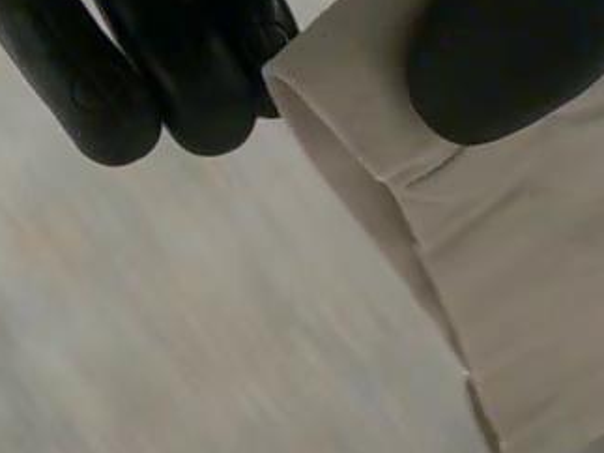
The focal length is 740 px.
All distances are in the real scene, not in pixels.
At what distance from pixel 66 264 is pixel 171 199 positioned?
9.5 centimetres

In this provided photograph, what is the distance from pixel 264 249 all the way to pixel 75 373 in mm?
174

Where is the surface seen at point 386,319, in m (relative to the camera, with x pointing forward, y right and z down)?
(0.586, 0.066, 0.072)

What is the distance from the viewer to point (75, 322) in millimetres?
573

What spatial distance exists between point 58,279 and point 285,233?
0.586 ft

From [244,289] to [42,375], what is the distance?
0.554 feet

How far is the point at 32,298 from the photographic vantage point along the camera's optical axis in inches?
22.40

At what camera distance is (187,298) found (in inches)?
22.70

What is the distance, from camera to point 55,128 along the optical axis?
560 millimetres

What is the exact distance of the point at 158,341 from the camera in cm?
57.8

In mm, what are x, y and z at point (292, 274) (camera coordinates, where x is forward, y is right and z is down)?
(580, -8, 36)

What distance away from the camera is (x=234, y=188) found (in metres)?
0.573

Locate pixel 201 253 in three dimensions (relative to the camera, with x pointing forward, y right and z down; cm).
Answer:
(57.5, -7.9, 2.0)

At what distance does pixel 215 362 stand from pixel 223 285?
0.197ft

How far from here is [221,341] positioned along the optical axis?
0.580 m

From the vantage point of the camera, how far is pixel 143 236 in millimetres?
571

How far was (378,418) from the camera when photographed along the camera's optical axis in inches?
23.26
